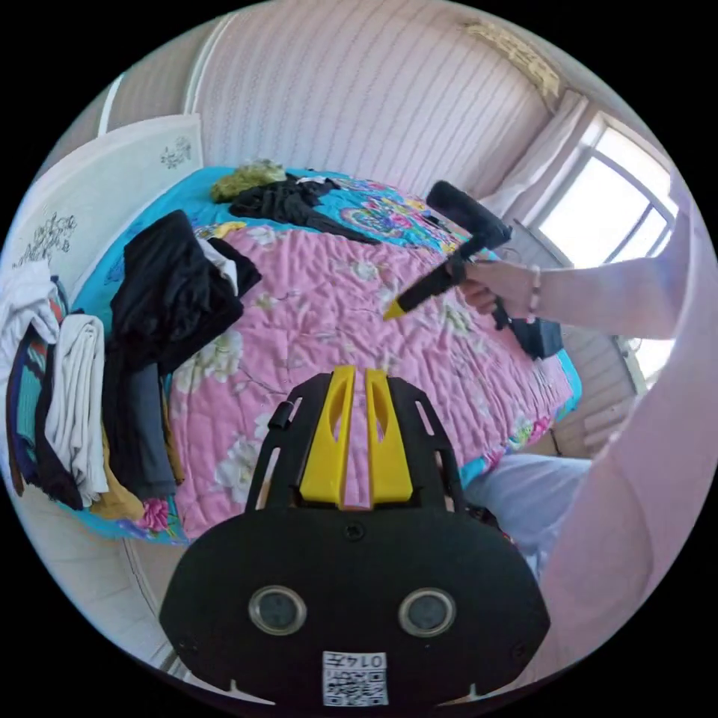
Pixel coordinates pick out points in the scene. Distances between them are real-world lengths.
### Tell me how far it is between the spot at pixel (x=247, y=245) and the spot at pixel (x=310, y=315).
The spot at pixel (x=247, y=245) and the spot at pixel (x=310, y=315) are 48.7 cm apart.

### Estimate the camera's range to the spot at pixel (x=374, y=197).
In camera coordinates, the spot at pixel (x=374, y=197) has a depth of 155.6 cm.

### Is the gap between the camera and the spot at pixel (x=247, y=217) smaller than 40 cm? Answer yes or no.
no

